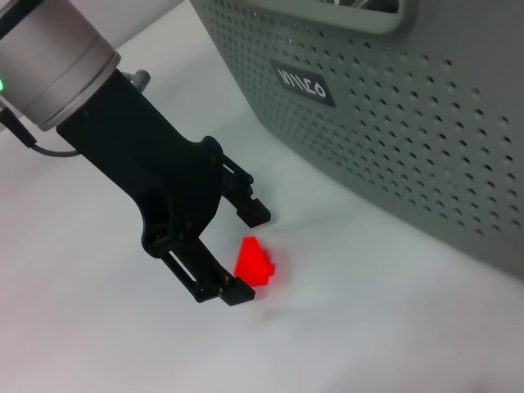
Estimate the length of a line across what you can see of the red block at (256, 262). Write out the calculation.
Real span ≈ 2.5 cm
Edge pixels: (238, 257), (274, 267)
Span in pixels = √((274 − 238)² + (267 − 257)²) = 37 px
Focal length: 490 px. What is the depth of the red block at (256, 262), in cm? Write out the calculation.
Distance = focal length × real span ÷ span in pixels = 490 × 2.5 ÷ 37 = 33.1 cm
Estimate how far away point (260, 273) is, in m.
0.320
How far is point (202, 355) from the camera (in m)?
0.311
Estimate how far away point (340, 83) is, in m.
0.242
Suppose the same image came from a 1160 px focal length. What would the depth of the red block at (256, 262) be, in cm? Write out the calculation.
Distance = focal length × real span ÷ span in pixels = 1160 × 2.5 ÷ 37 = 78.4 cm
